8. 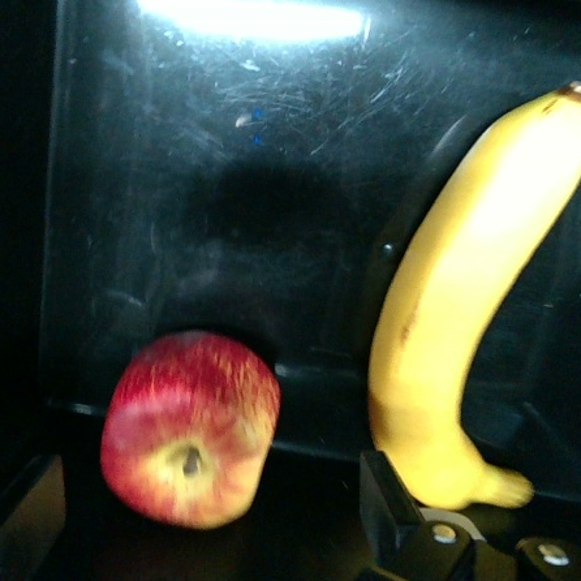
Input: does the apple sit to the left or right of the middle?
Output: Left.
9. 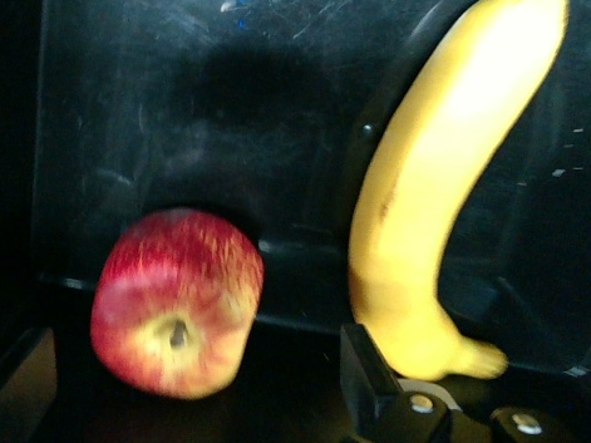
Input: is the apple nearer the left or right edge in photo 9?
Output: Left.
